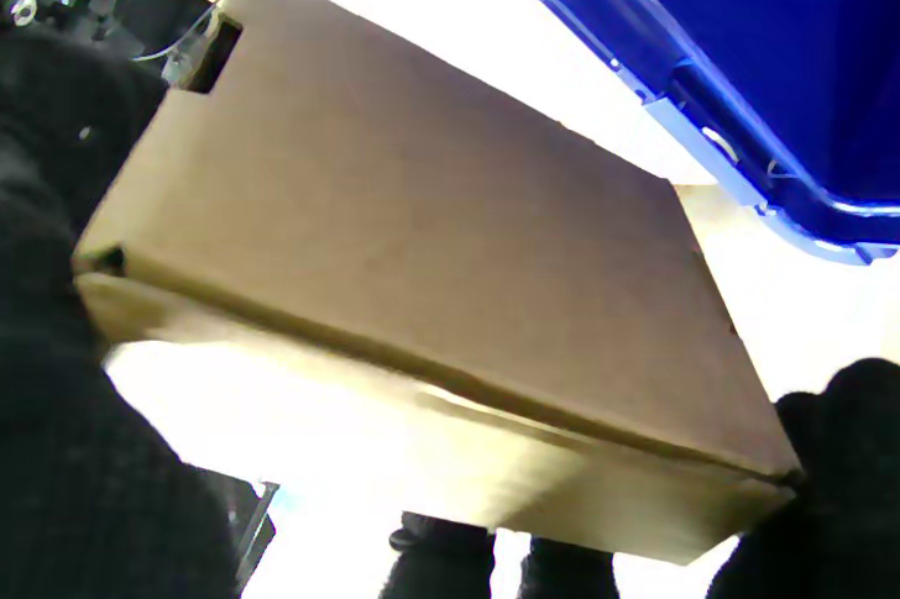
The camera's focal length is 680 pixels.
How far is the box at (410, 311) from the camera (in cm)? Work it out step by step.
Physical span: about 9.8 cm
Edge pixels: (129, 159), (774, 507)
Span in pixels = sqrt((774 - 129)^2 + (507 - 159)^2) = 733 px
Distance from the camera = focal length * physical span / span in pixels = 680 * 9.8 / 733 = 9.1 cm
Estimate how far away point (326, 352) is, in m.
0.078
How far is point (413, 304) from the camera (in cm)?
8.7
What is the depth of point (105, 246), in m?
0.071
